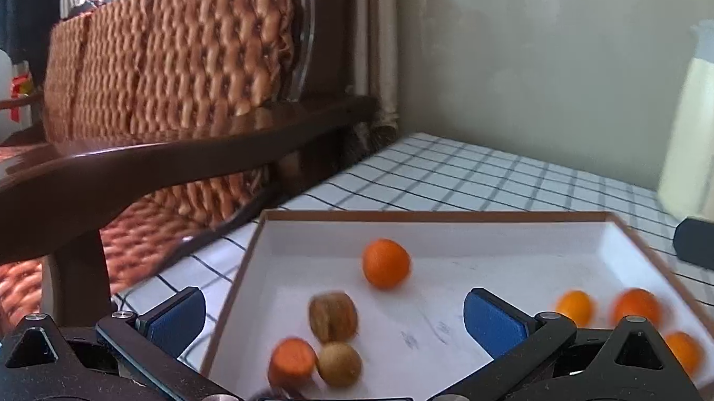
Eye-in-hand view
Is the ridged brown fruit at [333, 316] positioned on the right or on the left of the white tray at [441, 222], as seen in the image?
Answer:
Left
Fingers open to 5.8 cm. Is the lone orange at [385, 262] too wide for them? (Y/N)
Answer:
N
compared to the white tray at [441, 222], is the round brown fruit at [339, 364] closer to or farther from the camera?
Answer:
Closer
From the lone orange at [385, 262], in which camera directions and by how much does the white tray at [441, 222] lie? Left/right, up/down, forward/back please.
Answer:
Right by 5.3 cm, up by 2.7 cm and forward by 3.9 cm
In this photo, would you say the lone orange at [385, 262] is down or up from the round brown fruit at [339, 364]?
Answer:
Up
